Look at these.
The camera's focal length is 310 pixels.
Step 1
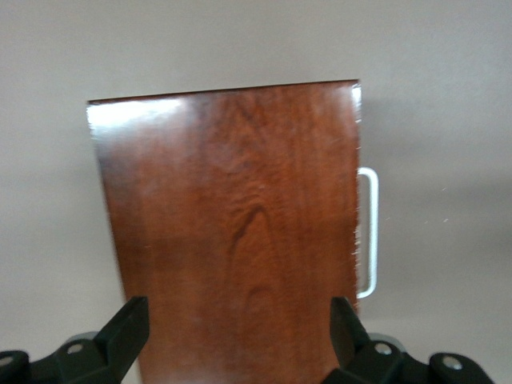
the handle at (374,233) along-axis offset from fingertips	37 cm
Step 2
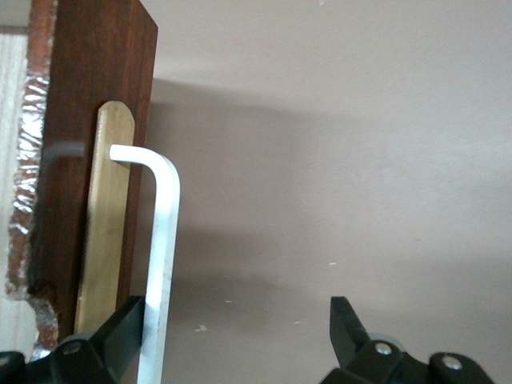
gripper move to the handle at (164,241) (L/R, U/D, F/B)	3 cm to the left, 4 cm up and 2 cm back
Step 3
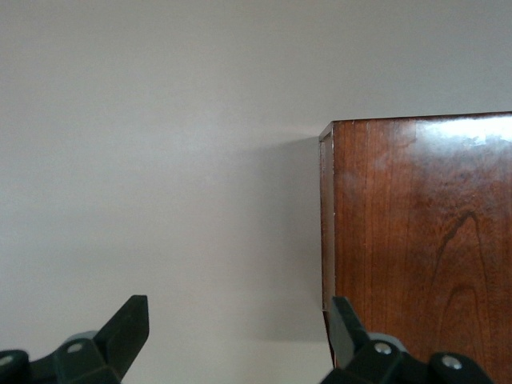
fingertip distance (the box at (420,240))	29 cm
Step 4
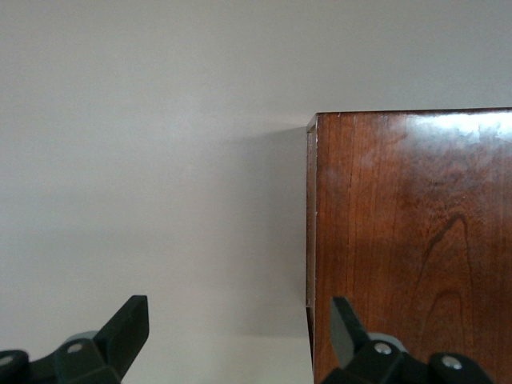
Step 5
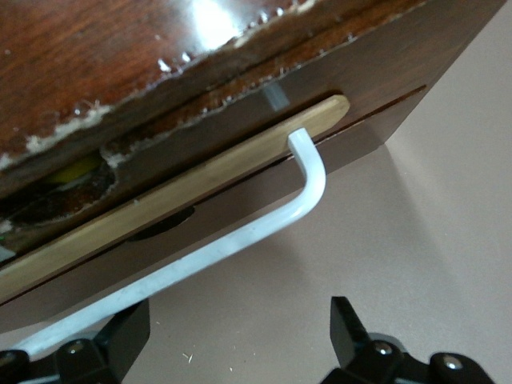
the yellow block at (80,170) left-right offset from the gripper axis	4 cm to the left
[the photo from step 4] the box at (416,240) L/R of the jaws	right
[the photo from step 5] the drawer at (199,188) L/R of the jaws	left
